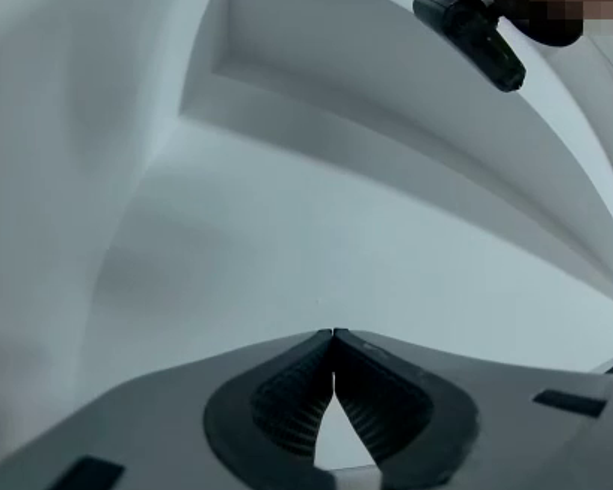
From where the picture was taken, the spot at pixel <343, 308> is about 24.3 cm away.
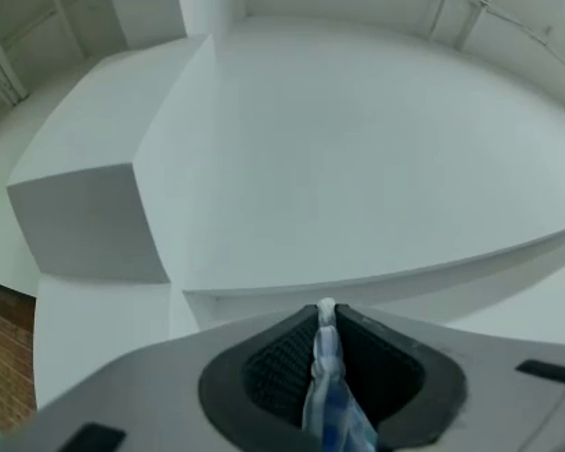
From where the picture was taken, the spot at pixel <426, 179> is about 35.5 cm away.
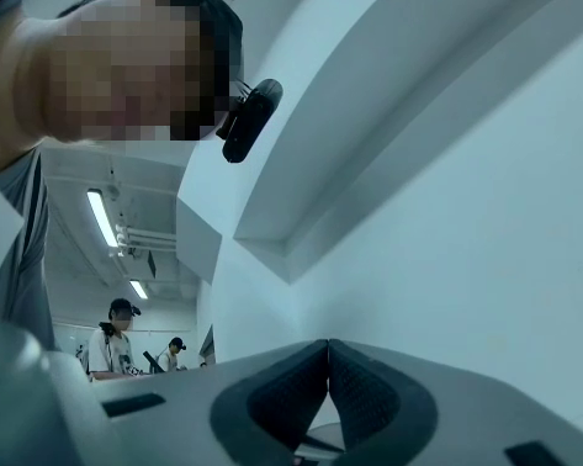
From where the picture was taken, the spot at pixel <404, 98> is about 26.5 cm away.
